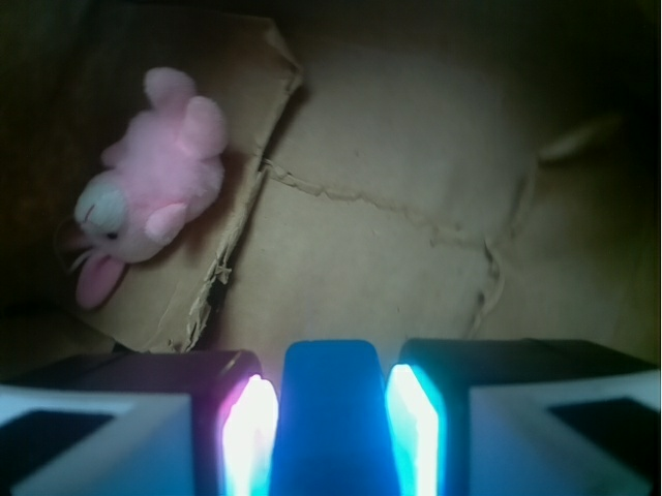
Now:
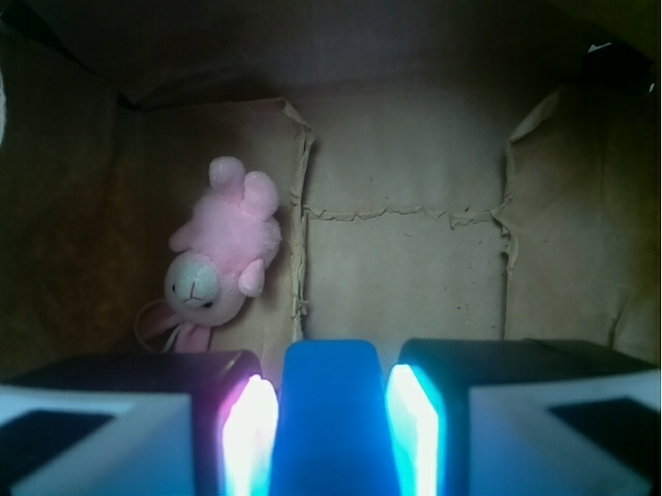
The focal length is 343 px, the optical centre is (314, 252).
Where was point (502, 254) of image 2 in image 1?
[479, 294]
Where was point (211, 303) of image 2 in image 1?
[115, 235]
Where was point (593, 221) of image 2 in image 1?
[610, 295]
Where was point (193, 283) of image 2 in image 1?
[93, 206]
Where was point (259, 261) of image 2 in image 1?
[180, 206]
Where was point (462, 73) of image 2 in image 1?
[512, 57]
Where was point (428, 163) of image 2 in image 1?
[432, 156]
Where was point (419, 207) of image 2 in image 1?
[401, 205]
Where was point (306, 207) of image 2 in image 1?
[269, 162]
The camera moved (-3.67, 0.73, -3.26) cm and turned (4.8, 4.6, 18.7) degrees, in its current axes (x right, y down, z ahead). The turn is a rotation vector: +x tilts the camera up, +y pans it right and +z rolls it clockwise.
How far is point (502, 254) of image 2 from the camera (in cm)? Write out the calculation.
In image 1: (479, 294)
Lens distortion: small
Without the rotation = (479, 294) rotated by (-4.8, -4.6, -18.7) degrees = (457, 271)
Disparity in x = 457 - 502 = -45 px
Pixels from centre = 457 - 314 = 143 px
Depth = (focal length * move right - pixels from centre * move ahead) / disparity = (343 * (-3.67) - 143 * (-3.26)) / (-45) = (-1258.81 - (-466.18)) / (-45) = -792.63 / (-45) = 17.6 cm
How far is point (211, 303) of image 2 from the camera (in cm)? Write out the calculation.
In image 1: (115, 235)
Lens distortion: small
Without the rotation = (115, 235) rotated by (-4.8, -4.6, -18.7) degrees = (85, 336)
Disparity in x = 85 - 211 = -126 px
Pixels from centre = 85 - 314 = -229 px
Depth = (focal length * move right - pixels from centre * move ahead) / disparity = (343 * (-3.67) - (-229) * (-3.26)) / (-126) = (-1258.81 - 746.54) / (-126) = -2005.35 / (-126) = 15.9 cm
